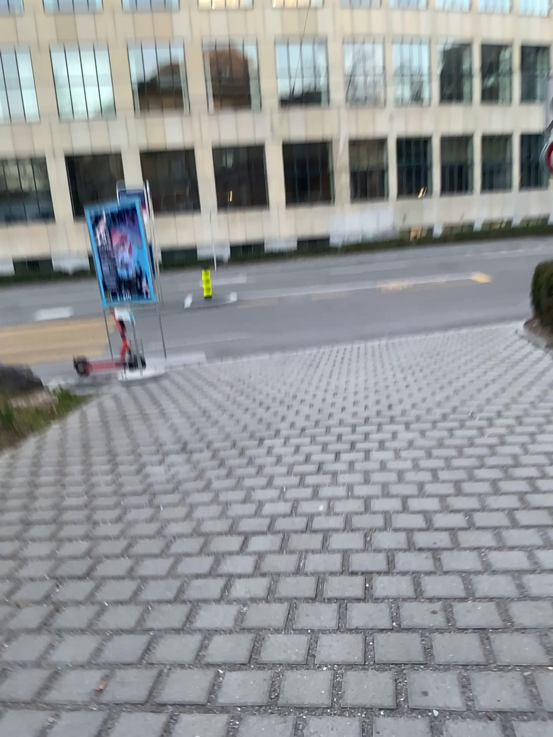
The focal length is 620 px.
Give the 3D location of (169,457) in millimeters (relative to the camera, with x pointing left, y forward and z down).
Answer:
(750, 4387, 694)

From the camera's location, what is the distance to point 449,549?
8.93ft

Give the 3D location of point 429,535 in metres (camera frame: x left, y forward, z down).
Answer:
(-0.72, 2.87, 0.82)

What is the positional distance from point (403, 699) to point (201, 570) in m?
1.15

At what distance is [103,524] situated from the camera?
132 inches

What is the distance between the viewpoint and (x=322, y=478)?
3.72 metres

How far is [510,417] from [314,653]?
288 centimetres

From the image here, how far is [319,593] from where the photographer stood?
2480 mm

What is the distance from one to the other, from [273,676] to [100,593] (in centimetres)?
97

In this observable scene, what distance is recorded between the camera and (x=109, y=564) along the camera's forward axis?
2891 millimetres

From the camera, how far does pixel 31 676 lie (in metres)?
2.16

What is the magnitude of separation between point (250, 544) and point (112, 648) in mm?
869

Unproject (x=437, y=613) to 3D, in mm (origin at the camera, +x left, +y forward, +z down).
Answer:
(-600, 2275, 934)

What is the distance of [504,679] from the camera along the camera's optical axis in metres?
1.92

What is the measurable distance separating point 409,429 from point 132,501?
2.02 meters

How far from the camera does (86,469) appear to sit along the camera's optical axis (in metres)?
4.28

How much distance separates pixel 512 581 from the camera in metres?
2.44
